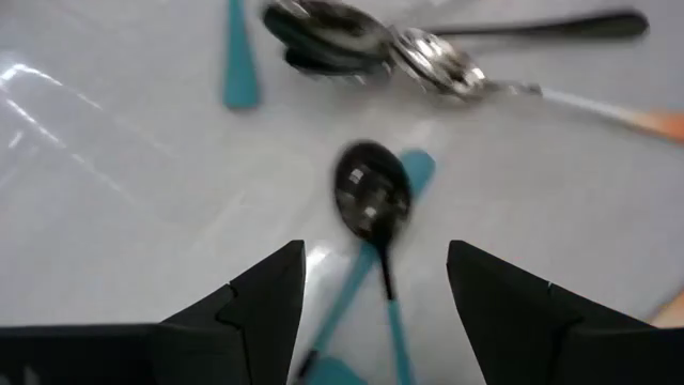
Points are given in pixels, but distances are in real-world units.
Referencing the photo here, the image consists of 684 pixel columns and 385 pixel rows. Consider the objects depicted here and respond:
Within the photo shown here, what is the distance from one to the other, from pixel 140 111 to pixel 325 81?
3.66 inches

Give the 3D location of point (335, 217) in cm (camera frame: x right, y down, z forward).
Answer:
(-0.4, 0.9, 14.7)

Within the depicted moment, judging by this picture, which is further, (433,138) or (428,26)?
(428,26)

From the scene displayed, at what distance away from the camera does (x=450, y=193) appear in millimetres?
150

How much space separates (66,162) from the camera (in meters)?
0.16

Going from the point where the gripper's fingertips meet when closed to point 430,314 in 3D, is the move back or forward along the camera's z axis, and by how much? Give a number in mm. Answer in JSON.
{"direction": "forward", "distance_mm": 22}

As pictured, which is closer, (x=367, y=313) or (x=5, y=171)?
(x=367, y=313)

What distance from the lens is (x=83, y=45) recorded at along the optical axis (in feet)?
0.61

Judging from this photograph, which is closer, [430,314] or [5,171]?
[430,314]

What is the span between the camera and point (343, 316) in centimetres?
13.2

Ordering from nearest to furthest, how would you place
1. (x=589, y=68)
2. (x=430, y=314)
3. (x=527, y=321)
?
(x=527, y=321)
(x=430, y=314)
(x=589, y=68)

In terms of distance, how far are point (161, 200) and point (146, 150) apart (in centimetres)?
2.8

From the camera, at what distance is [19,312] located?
13.5 cm

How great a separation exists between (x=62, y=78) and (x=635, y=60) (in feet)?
0.97

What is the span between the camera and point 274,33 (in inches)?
5.71

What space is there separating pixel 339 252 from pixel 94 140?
0.13 m

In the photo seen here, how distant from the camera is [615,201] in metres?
0.15

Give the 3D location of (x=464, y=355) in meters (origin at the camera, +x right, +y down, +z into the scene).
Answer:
(0.044, 0.058, 0.126)

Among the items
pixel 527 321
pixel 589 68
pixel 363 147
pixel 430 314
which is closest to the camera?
pixel 527 321

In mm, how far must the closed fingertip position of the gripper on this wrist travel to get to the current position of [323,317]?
40

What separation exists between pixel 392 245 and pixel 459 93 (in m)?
0.07

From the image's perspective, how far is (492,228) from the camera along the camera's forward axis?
0.472 feet

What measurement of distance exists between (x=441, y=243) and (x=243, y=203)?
0.09 m

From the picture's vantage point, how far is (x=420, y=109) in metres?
0.17

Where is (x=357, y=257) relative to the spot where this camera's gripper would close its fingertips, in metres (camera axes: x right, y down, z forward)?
(-0.005, 0.006, 0.031)

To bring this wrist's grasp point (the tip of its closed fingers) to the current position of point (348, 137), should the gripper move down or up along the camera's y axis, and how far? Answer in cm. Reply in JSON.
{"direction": "up", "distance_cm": 4.6}

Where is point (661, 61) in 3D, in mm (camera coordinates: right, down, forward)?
(160, -68, 175)
